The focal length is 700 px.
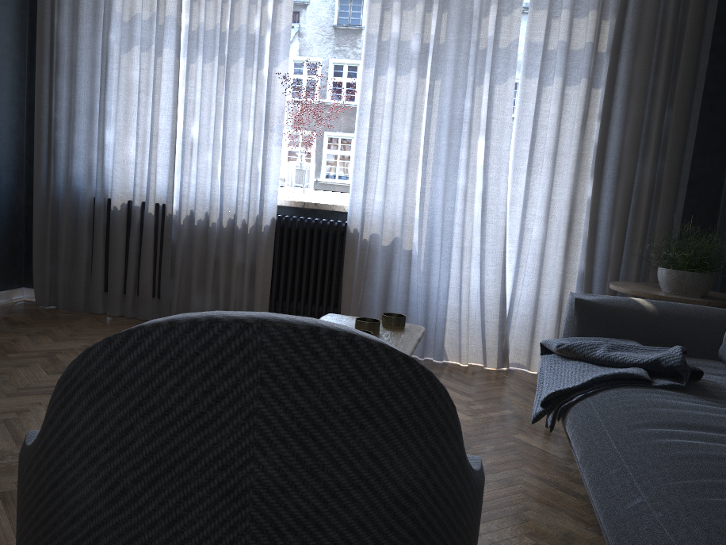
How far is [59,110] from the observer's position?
14.5 feet

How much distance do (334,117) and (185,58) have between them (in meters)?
0.94

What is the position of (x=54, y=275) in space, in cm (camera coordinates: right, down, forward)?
(-201, 2, 453)

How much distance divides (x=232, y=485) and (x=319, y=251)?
355 centimetres

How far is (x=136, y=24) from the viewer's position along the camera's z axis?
427 cm

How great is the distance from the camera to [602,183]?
3846 mm

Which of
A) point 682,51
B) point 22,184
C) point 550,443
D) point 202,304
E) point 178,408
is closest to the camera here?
point 178,408

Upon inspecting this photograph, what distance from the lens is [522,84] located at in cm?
390

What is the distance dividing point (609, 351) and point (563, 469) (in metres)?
0.48

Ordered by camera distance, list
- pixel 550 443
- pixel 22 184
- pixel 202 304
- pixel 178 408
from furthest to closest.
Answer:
pixel 22 184, pixel 202 304, pixel 550 443, pixel 178 408

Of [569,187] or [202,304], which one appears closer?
[569,187]

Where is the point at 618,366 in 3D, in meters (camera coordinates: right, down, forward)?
(0.85, 0.31, 2.36)

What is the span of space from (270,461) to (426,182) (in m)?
3.42

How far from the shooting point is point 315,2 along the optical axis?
4433 mm

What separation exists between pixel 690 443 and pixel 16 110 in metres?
4.38

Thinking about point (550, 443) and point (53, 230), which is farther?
point (53, 230)

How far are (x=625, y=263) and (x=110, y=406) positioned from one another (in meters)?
3.64

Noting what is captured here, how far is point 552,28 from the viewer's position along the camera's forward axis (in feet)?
12.5

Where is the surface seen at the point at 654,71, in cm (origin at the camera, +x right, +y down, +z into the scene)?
(154, -106, 378)

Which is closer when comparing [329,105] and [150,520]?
[150,520]

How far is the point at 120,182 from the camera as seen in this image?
4342 mm

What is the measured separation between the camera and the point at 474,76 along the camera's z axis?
154 inches

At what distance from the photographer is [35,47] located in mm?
4545
